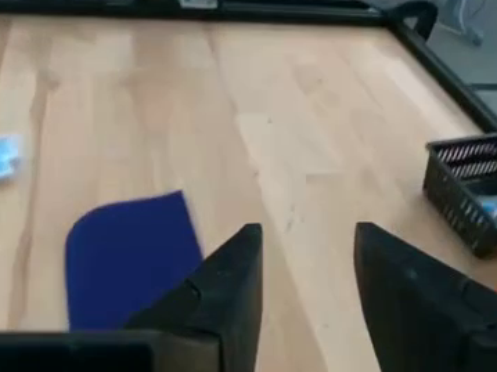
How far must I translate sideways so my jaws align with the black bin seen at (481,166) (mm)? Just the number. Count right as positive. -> 212
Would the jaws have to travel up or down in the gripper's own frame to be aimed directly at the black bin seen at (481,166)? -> down
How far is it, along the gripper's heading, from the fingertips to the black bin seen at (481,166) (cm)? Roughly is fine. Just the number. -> 33
